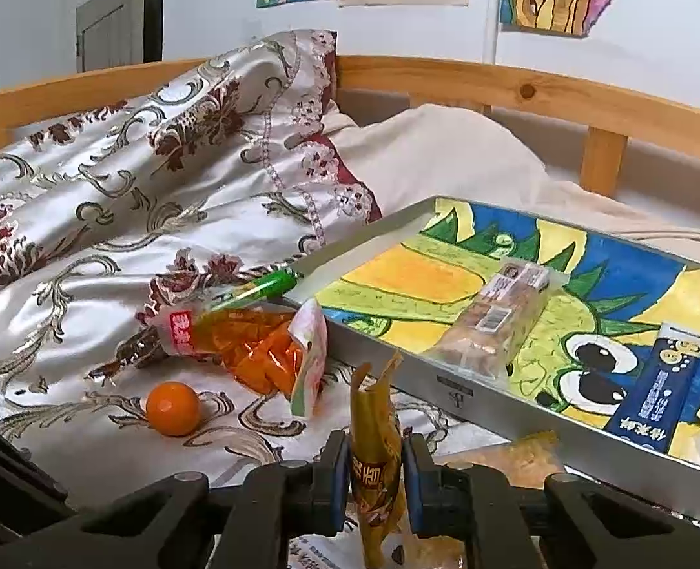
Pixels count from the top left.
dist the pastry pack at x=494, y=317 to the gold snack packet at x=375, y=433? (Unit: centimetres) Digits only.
20.2
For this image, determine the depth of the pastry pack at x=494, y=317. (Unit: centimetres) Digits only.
30.3
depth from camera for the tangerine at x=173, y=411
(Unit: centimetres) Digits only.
25.8
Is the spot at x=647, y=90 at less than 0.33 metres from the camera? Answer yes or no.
no
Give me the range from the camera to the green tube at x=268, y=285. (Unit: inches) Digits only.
13.4
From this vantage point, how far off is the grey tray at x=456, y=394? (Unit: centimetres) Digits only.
26.2
